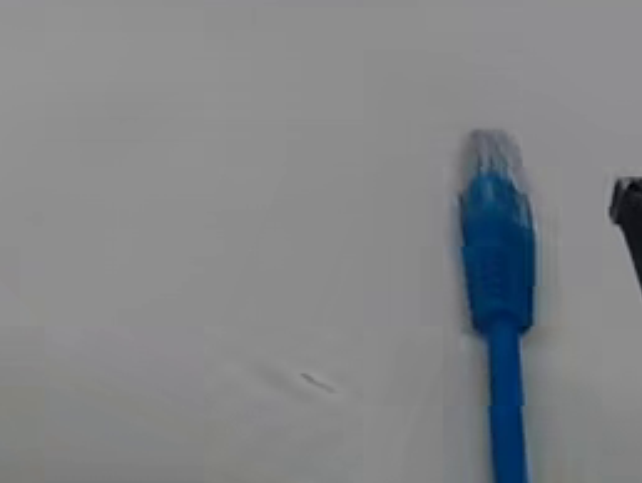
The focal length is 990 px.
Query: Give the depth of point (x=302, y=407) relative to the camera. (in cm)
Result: 16.3
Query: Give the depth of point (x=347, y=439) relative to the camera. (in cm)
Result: 16.3
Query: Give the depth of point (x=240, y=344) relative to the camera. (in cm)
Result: 16.5
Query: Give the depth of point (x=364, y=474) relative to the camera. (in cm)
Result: 16.0
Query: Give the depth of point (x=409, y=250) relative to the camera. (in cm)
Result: 18.7
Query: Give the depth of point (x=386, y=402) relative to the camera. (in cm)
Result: 16.9
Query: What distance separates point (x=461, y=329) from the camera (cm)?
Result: 18.2
